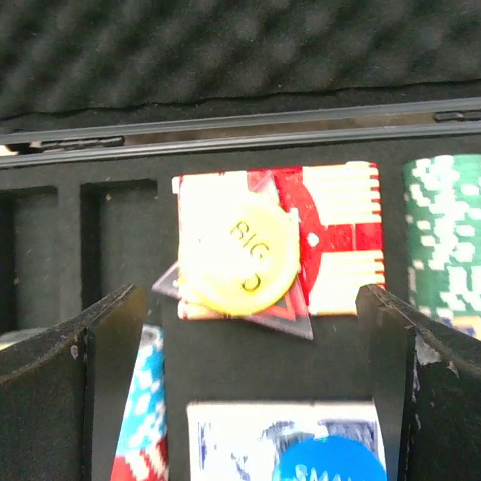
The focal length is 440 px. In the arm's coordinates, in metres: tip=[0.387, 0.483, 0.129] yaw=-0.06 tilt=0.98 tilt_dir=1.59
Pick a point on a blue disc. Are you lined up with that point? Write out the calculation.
Blue disc: pixel (333, 456)
Where the gripper would land, going straight down: (258, 290)
Error right in the image ≈ 0.030 m
Error up in the image ≈ -0.068 m
Image right, in the arm's axes = (cos(yaw), sin(yaw)) = (cos(-0.06), sin(-0.06)) = (0.998, -0.060)
Image up, in the arm's axes = (-sin(yaw), cos(yaw)) = (0.060, 0.998)
Move = error right × image right + error up × image up = 0.030 × (0.998, -0.060) + (-0.068) × (0.060, 0.998) = (0.026, -0.070) m
New position = tip + move = (0.387, 0.483) + (0.026, -0.070) = (0.413, 0.413) m
Distance to move = √(0.026² + (-0.070)²) = 0.075 m
Lined up (within 0.02 m)? 0.075 ≥ 0.02, so no
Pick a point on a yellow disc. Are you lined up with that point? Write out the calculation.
Yellow disc: pixel (242, 255)
Where the gripper would land, going straight down: (258, 290)
Error right in the image ≈ -0.007 m
Error up in the image ≈ 0.015 m
Image right, in the arm's axes = (cos(yaw), sin(yaw)) = (cos(-0.06), sin(-0.06)) = (0.998, -0.060)
Image up, in the arm's axes = (-sin(yaw), cos(yaw)) = (0.060, 0.998)
Move = error right × image right + error up × image up = -0.007 × (0.998, -0.060) + 0.015 × (0.060, 0.998) = (-0.006, 0.015) m
New position = tip + move = (0.387, 0.483) + (-0.006, 0.015) = (0.381, 0.498) m
Distance to move = √((-0.006)² + 0.015²) = 0.016 m
Lined up (within 0.02 m)? 0.016 < 0.02, so yes
